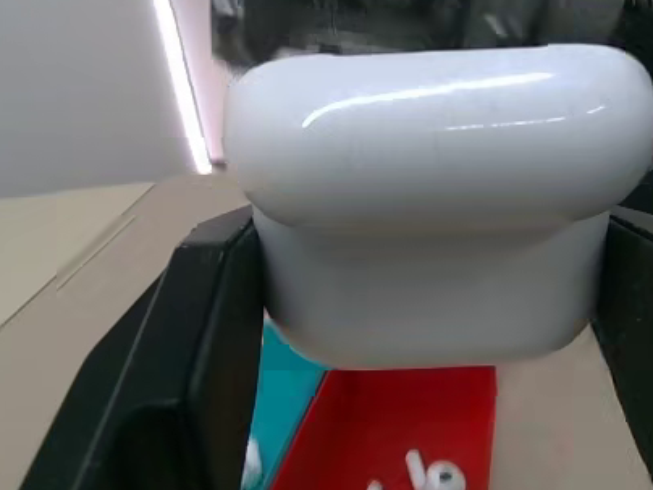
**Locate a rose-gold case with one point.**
no rose-gold case in this image

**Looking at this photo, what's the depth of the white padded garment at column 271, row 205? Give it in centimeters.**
white padded garment not visible

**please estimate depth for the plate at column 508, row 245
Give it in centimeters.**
no plate in this image

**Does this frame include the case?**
yes

